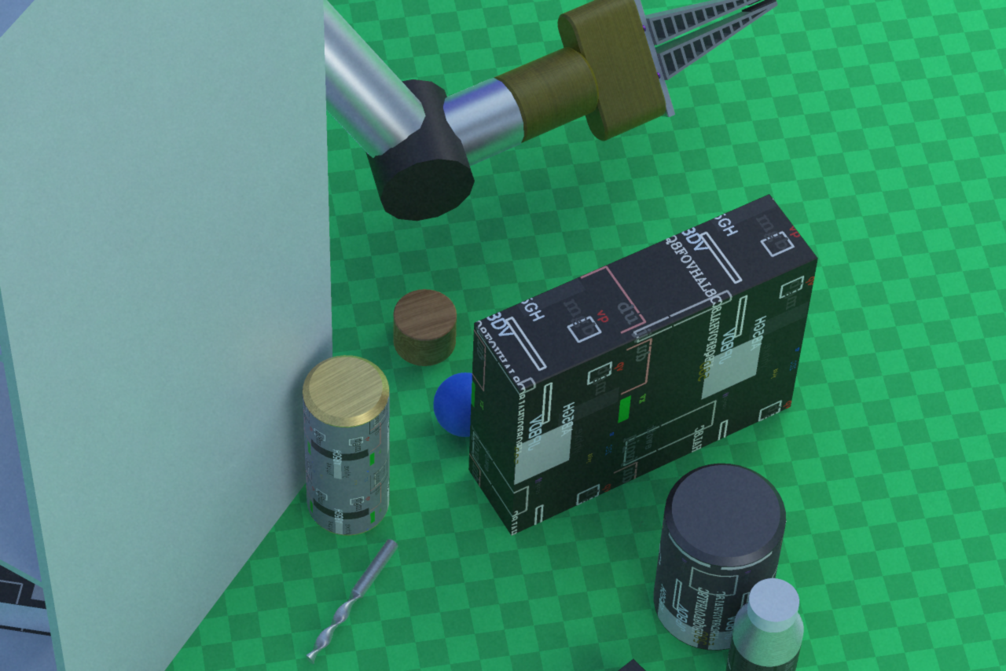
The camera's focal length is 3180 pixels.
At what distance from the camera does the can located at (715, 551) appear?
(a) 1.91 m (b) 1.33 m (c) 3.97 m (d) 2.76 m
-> (a) 1.91 m
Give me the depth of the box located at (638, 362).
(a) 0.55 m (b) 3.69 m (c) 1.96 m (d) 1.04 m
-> (c) 1.96 m
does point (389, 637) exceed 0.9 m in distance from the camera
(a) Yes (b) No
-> (a) Yes
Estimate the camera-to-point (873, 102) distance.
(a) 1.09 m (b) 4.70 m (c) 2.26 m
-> (c) 2.26 m
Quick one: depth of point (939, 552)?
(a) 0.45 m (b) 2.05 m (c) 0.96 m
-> (b) 2.05 m
